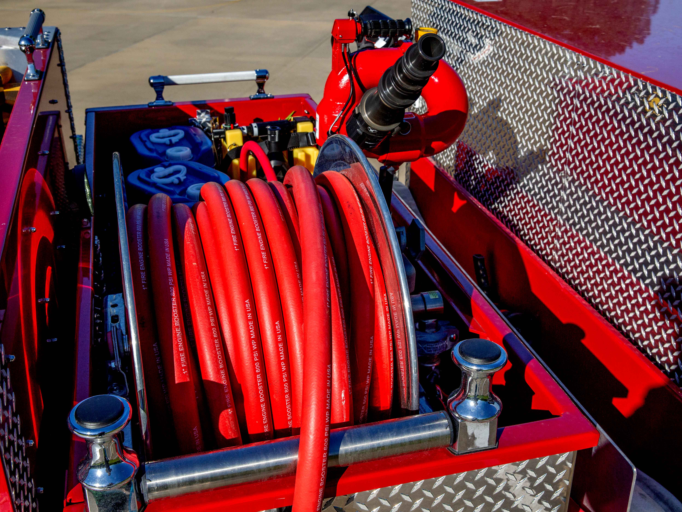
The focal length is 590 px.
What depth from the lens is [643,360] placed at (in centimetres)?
184

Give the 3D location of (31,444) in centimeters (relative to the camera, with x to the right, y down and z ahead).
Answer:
(-61, 37, 117)

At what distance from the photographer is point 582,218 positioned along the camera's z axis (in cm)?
217

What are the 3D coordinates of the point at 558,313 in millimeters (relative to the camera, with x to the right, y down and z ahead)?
(821, 215, 2216)

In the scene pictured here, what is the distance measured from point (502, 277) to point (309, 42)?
7458 millimetres

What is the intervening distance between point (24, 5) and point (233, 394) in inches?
509

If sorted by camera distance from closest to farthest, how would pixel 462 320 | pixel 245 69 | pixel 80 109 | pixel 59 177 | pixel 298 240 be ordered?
1. pixel 298 240
2. pixel 462 320
3. pixel 59 177
4. pixel 80 109
5. pixel 245 69

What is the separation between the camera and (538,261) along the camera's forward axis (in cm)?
234

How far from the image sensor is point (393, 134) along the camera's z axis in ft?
7.39

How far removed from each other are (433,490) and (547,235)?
1.38 metres

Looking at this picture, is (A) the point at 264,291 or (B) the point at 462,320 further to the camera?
(B) the point at 462,320

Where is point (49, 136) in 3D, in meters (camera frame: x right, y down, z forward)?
(-1.06, -0.43, 2.13)

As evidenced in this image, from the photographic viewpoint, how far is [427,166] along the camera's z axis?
325 cm

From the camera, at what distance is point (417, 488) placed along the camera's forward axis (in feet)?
4.19

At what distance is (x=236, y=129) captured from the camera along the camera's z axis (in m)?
3.10

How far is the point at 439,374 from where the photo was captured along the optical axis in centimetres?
183

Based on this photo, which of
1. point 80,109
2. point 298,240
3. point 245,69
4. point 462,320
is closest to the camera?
point 298,240

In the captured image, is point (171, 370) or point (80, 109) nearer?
point (171, 370)

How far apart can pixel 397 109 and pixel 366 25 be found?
0.52 meters

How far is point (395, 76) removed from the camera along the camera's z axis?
184 centimetres

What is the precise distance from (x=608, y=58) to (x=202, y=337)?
161 centimetres

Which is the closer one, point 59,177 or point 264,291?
point 264,291

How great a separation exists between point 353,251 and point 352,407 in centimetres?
39
